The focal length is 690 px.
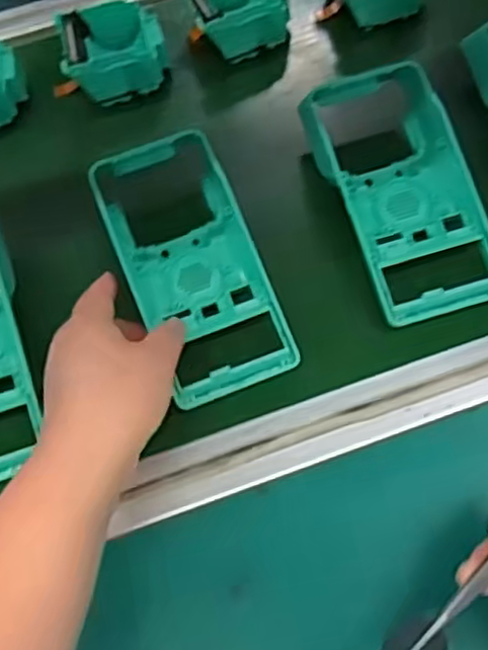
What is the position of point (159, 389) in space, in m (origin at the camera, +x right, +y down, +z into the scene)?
(-0.044, 0.033, 0.355)

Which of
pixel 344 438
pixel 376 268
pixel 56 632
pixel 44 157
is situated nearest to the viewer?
pixel 56 632

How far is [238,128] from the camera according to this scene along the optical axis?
532mm

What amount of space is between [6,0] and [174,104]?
264 millimetres

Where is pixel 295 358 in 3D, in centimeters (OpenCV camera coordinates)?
(3.1, 2.1, 41.7)

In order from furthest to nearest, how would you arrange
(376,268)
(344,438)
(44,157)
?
(44,157) > (376,268) > (344,438)

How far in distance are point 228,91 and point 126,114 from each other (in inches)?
3.28

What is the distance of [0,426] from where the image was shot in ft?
1.42

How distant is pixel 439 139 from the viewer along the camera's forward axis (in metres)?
0.47

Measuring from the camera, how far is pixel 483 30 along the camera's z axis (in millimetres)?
484

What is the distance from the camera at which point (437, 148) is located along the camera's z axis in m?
0.47

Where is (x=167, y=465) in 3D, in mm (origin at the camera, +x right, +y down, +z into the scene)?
(-44, 81, 396)

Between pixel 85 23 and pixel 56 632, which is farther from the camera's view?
pixel 85 23

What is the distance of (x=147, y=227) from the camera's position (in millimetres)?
530

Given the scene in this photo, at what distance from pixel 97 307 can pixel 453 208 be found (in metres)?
0.24

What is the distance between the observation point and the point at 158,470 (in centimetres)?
39.4

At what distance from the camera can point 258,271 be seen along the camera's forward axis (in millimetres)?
429

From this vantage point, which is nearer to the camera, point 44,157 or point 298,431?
point 298,431

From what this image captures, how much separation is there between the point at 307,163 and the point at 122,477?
0.925ft

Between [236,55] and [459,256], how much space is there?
9.84 inches

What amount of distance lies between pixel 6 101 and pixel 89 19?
3.78 inches

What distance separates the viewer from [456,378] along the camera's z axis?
1.337ft

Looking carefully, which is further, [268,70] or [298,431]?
[268,70]
